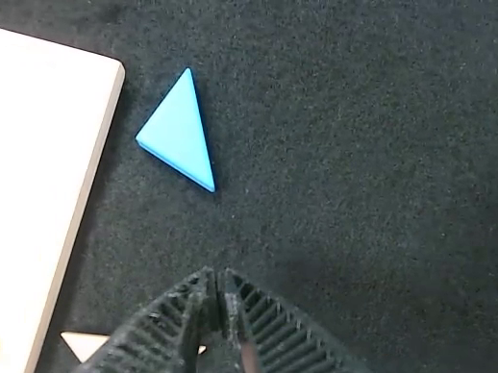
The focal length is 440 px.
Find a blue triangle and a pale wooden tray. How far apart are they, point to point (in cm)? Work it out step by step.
Blue triangle: pixel (172, 136), depth ≈ 15.9 cm
Pale wooden tray: pixel (33, 101), depth ≈ 16.0 cm
Offset in the image plane ≈ 5.2 cm
Depth offset = 16.0 - 15.9 = 0.1 cm
Distance = √(offset in the image plane² + depth offset²) = √(5.2² + 0.1²) = 5.2 cm
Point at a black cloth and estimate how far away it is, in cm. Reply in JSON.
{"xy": [385, 135], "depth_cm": 17.3}
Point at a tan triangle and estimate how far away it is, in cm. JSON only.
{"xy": [85, 345], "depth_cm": 14.8}
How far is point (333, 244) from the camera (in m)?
0.165
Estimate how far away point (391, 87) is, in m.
0.176
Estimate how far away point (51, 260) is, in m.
0.152
